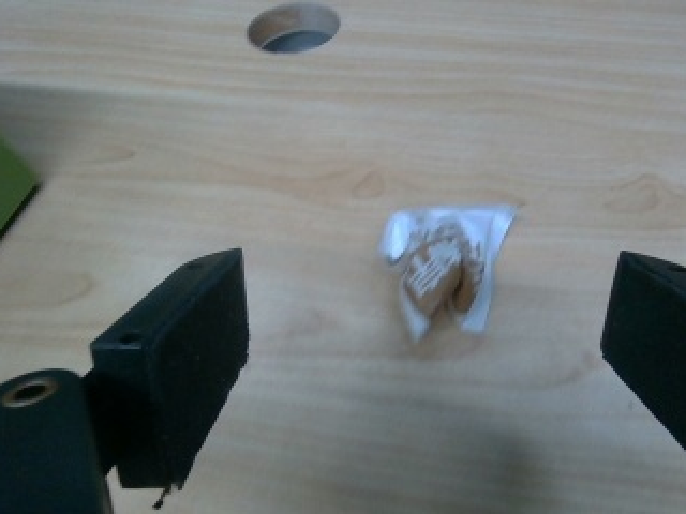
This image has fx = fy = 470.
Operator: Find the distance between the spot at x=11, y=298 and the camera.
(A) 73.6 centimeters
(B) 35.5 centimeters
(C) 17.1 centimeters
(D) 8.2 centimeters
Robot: (C)
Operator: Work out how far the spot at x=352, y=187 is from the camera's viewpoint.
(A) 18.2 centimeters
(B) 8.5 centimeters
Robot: (A)
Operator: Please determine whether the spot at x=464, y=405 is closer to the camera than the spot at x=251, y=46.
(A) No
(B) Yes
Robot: (B)
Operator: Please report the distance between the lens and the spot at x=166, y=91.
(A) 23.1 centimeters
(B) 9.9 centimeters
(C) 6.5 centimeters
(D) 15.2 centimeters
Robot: (A)
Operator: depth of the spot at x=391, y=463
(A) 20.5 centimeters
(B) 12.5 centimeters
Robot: (B)
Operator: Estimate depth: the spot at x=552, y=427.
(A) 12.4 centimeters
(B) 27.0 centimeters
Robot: (A)
